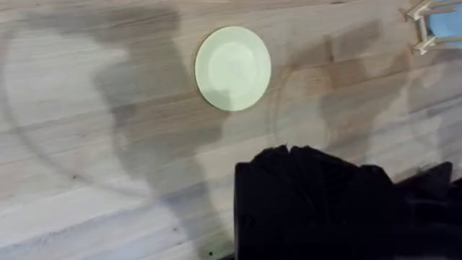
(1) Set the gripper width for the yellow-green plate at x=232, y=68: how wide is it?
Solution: Approximately 11.4 centimetres.
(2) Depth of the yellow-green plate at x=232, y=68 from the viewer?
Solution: It's roughly 37.1 centimetres from the lens.
